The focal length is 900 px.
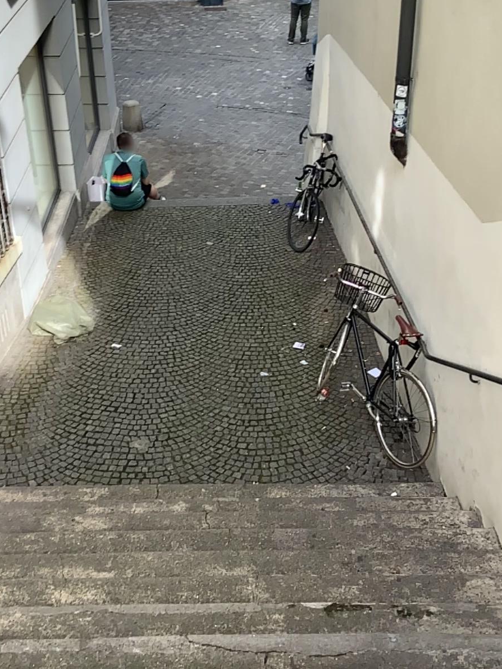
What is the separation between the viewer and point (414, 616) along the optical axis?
3634 mm

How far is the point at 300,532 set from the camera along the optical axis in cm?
471

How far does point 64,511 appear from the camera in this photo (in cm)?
502

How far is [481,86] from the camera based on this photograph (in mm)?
4728

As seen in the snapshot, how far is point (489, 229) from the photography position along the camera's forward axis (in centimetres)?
471

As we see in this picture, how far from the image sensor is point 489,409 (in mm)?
4737

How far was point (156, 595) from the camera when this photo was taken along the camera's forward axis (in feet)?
12.8

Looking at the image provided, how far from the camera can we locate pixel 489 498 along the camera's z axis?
4.81 meters

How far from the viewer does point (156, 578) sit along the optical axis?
4093 mm
